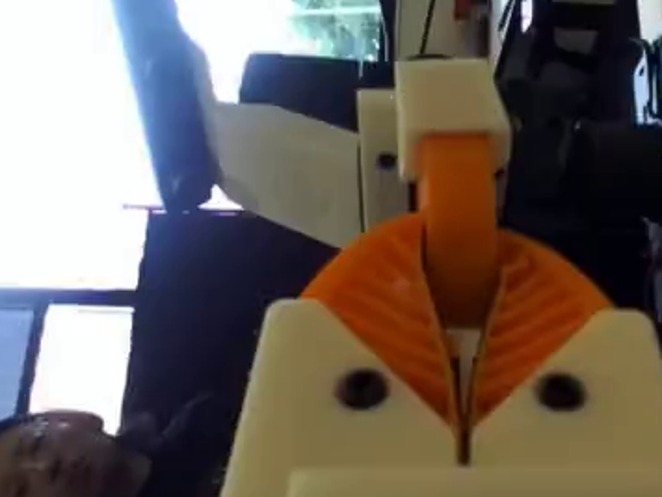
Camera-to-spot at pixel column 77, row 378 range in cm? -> 235.2
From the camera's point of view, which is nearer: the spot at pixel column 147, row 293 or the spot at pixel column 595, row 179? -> spot at pixel column 595, row 179
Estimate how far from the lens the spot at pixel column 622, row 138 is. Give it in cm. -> 40.7
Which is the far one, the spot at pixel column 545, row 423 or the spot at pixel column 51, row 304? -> spot at pixel column 51, row 304
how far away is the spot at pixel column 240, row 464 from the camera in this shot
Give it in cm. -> 12.5
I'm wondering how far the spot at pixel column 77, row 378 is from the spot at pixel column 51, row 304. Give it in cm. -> 26.3
